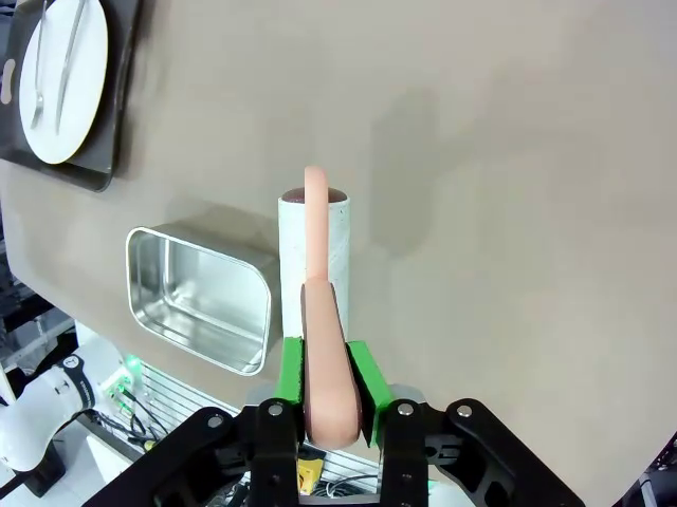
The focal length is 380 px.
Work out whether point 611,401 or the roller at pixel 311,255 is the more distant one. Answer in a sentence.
Point 611,401 is the farther one.
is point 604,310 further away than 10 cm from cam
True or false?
True.
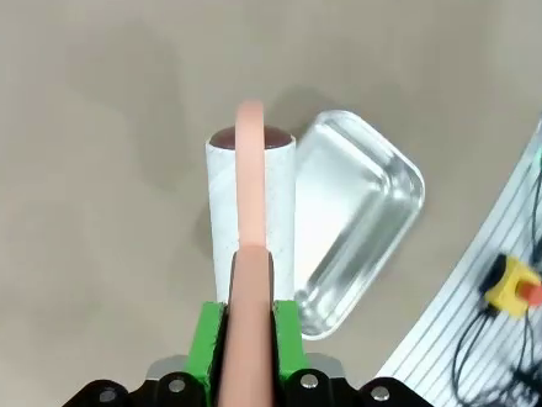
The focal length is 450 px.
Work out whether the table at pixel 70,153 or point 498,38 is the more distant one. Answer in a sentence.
Point 498,38 is the farther one.
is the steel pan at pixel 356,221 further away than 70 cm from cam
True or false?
False.
